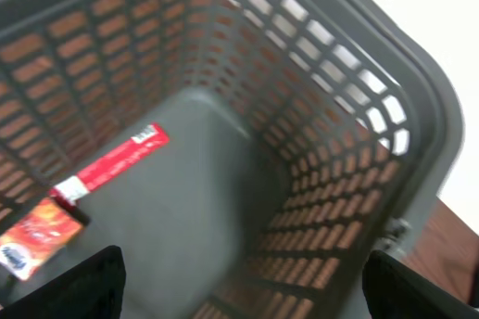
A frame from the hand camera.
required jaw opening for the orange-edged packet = 0.050 m
